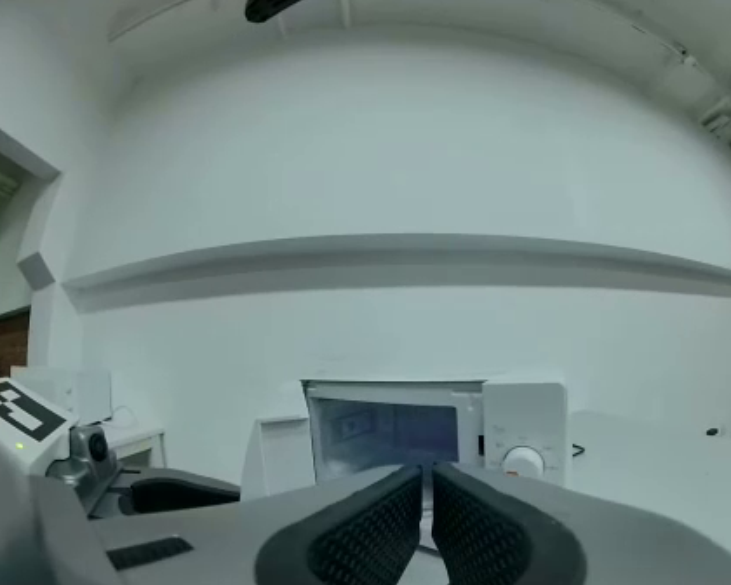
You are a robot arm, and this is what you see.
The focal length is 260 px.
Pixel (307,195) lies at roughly 41 in from the camera.
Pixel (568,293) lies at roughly 38 in from the camera.
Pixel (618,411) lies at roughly 31 in from the camera.
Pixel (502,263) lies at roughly 40 in from the camera.
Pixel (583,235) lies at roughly 34 in from the camera.
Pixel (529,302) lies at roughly 38 in from the camera.
